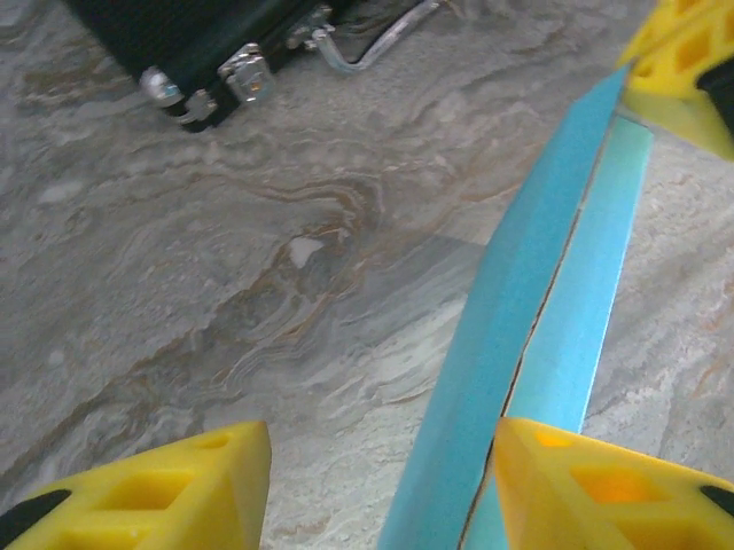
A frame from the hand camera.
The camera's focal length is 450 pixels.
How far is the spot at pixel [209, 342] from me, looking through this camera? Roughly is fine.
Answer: Approximately 0.29 m
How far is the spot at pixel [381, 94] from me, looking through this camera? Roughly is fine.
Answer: Approximately 0.30 m
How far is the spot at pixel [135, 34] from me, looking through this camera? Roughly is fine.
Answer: Approximately 0.25 m
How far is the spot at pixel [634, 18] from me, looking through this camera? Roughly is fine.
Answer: Approximately 0.29 m
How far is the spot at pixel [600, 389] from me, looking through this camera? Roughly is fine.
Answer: Approximately 0.26 m
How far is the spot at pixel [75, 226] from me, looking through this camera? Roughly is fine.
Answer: Approximately 0.31 m
